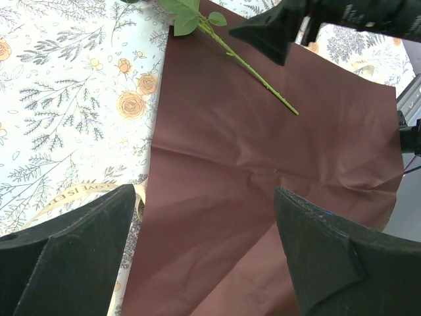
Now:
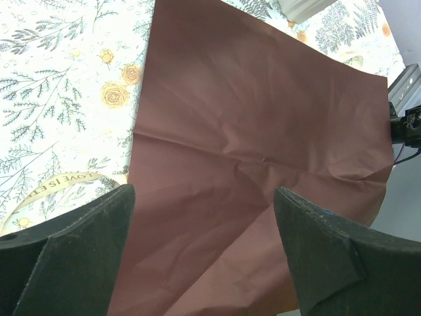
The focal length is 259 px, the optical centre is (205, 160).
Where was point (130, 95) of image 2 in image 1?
[146, 104]
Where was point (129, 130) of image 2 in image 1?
[145, 139]
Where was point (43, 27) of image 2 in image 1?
[63, 38]
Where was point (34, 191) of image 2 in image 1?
[54, 199]
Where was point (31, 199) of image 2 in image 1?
[50, 207]
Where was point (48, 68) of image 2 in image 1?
[68, 78]
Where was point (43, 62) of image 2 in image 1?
[63, 72]
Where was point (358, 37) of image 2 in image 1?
[369, 46]
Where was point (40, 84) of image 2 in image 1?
[60, 94]
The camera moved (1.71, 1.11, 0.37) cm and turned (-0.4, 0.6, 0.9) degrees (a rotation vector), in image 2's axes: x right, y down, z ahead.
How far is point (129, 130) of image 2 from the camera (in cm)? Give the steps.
Match in image 1: (145, 139)
Lens distortion: small
Without the rotation = (145, 139) rotated by (0.4, -0.6, -0.9) degrees = (142, 138)
Disparity in x = 142 − 129 = 13 px
Pixels from centre = 142 − 205 = -63 px
Depth = (focal length × move right − pixels from centre × move ahead) ÷ disparity = (259 × 1.71 − (-63) × 0.37) ÷ 13 = (442.89 − (-23.31)) ÷ 13 = 466.2 ÷ 13 = 35.9 cm
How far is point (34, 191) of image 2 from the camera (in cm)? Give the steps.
Match in image 1: (54, 199)
Lens distortion: small
Without the rotation = (54, 199) rotated by (0.4, -0.6, -0.9) degrees = (51, 200)
Disparity in x = 51 − 34 = 17 px
Pixels from centre = 51 − 205 = -154 px
Depth = (focal length × move right − pixels from centre × move ahead) ÷ disparity = (259 × 1.71 − (-154) × 0.37) ÷ 17 = (442.89 − (-56.98)) ÷ 17 = 499.87 ÷ 17 = 29.4 cm
